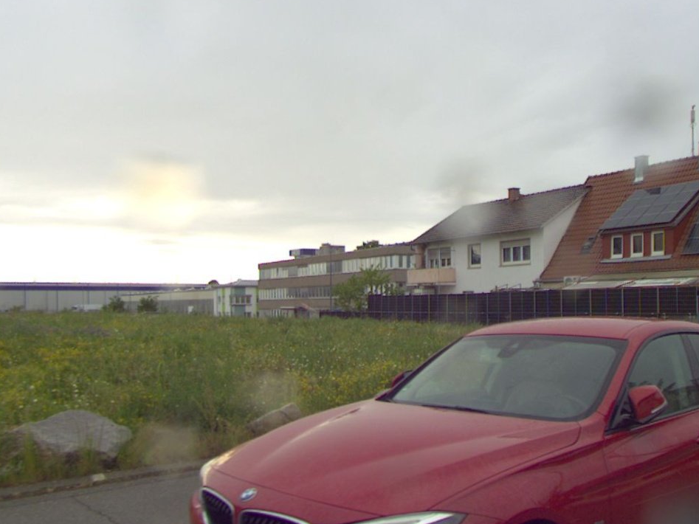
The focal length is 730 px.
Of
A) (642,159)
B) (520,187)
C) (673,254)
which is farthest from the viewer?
(520,187)

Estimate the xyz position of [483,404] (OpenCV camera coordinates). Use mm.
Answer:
(942, 961, 5083)

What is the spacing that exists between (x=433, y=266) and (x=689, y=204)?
53.7ft

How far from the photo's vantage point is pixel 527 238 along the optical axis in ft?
137

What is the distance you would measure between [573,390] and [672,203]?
33719 mm

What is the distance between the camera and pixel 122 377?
9.71m

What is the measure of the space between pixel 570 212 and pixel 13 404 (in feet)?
126

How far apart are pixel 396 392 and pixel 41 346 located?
12615mm

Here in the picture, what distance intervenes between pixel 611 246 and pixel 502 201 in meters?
11.1

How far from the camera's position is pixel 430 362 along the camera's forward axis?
15.4 ft

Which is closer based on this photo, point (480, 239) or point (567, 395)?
point (567, 395)

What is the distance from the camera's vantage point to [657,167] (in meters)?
39.1

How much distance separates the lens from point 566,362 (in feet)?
16.6

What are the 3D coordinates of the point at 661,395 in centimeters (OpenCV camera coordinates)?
(188, 78, 439)

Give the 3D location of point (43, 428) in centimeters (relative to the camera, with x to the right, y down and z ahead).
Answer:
(-271, 141, 636)

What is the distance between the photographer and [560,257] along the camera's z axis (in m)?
40.2

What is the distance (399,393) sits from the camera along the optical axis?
4520mm

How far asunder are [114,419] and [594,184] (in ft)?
127

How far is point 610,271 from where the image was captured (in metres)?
36.0

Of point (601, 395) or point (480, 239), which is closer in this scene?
point (601, 395)

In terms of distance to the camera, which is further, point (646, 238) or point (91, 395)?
point (646, 238)

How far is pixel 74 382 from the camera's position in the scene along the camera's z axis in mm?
8371

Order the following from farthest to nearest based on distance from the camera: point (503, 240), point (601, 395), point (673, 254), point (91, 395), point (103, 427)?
point (503, 240) → point (673, 254) → point (91, 395) → point (103, 427) → point (601, 395)
